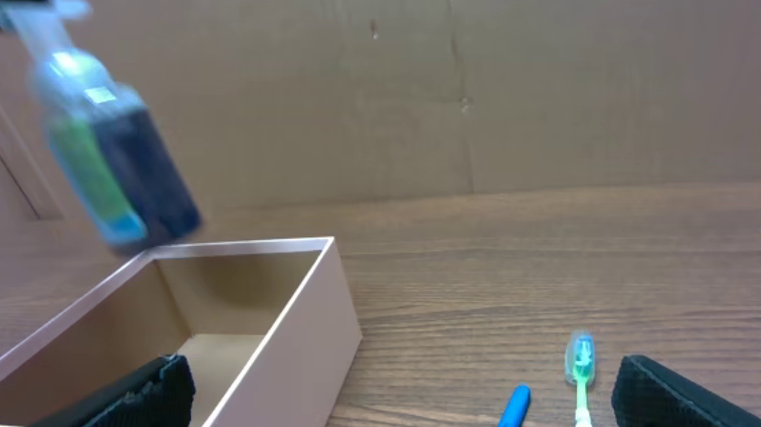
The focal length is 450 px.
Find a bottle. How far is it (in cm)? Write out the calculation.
Location: (100, 131)
Endpoints: (48, 140), (138, 96)
Apparent size = sqrt((138 - 48)**2 + (140 - 96)**2) = 100 px
Physical size ~ 5.8 cm
Distance from the camera = focal length * physical size / apparent size = 450 * 5.8 / 100 = 26.1 cm
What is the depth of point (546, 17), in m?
0.510
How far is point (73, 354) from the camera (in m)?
0.325
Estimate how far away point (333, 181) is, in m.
0.681
